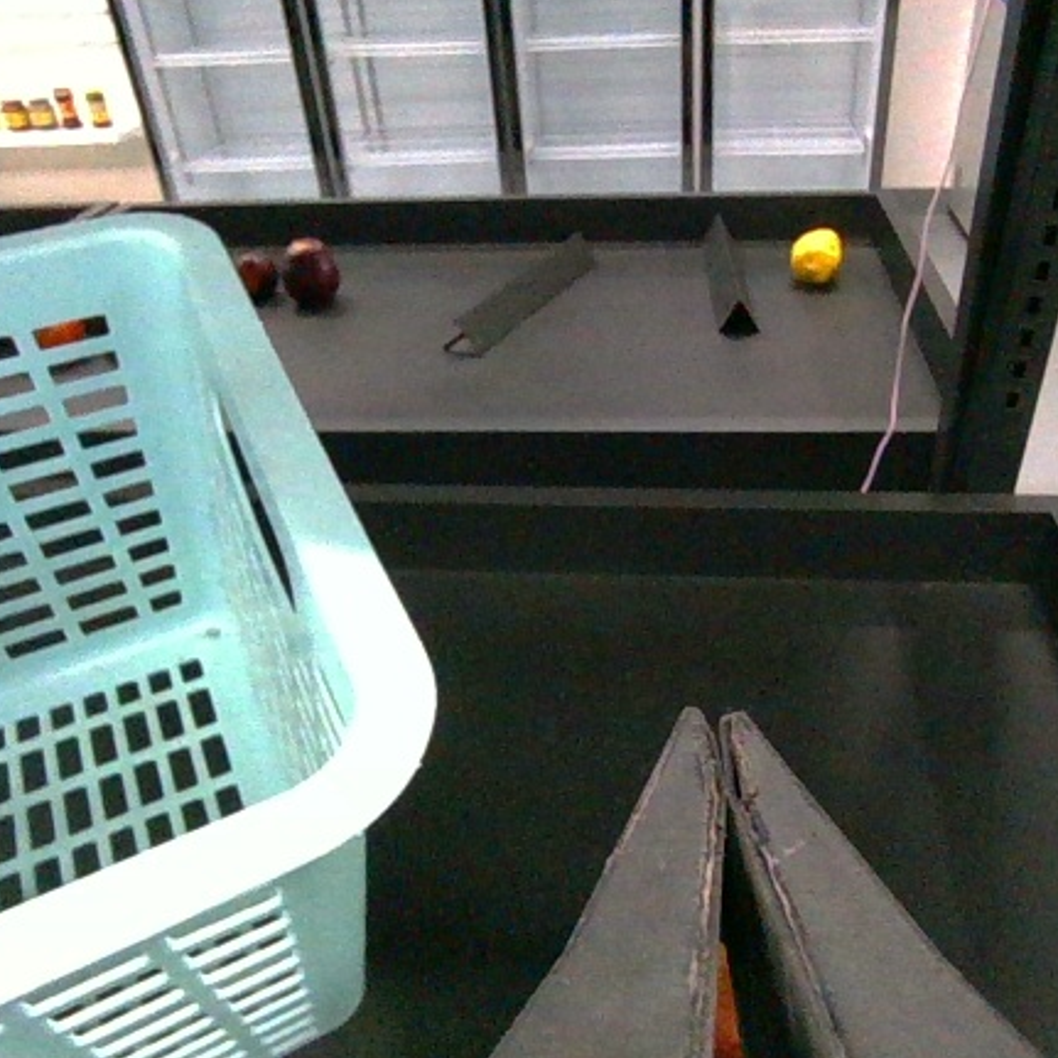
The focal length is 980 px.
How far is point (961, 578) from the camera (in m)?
0.790
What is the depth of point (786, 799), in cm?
8.2
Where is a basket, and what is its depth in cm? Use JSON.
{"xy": [138, 676], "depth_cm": 42.8}
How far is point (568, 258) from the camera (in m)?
1.381
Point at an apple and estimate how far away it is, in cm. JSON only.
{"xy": [308, 258], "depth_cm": 127.1}
